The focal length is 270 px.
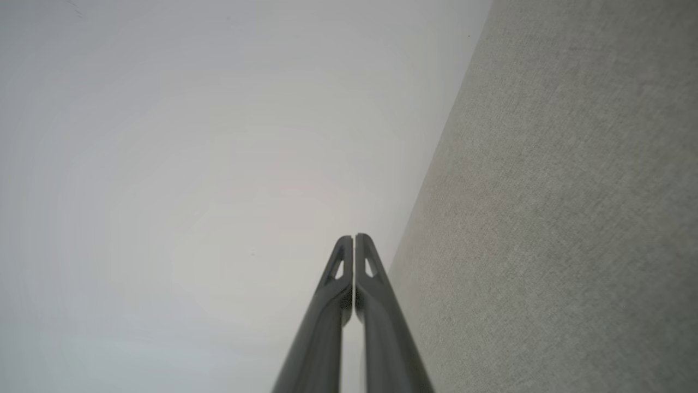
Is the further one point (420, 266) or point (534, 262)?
point (420, 266)

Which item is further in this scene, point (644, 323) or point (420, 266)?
point (420, 266)

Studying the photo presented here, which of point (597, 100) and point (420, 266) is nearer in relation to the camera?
point (597, 100)

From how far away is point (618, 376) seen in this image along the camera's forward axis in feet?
0.38

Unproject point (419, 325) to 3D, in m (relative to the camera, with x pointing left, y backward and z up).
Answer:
(-0.087, -0.324, -0.159)

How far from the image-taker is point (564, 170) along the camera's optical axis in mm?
157

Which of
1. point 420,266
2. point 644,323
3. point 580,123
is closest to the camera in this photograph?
point 644,323

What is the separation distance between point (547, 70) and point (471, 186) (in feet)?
0.36

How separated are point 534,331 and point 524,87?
173 millimetres

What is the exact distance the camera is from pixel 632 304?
0.378 ft

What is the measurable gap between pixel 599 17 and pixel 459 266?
0.678 ft

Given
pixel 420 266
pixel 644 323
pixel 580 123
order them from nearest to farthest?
1. pixel 644 323
2. pixel 580 123
3. pixel 420 266

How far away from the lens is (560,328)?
0.15 metres

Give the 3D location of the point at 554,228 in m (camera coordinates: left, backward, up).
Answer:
(-0.125, -0.160, -0.021)

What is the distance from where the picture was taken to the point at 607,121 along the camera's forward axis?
135 millimetres

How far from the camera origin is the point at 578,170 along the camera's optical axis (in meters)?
0.15

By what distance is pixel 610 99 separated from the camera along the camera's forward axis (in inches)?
5.28

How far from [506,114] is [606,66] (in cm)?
8.1

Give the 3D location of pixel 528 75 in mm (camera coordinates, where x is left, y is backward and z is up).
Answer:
(-137, -200, 91)

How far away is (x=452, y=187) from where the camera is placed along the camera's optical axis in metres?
0.29

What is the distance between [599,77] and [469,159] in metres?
0.13

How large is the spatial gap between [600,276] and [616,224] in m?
0.03

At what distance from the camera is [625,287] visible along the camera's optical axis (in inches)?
4.69
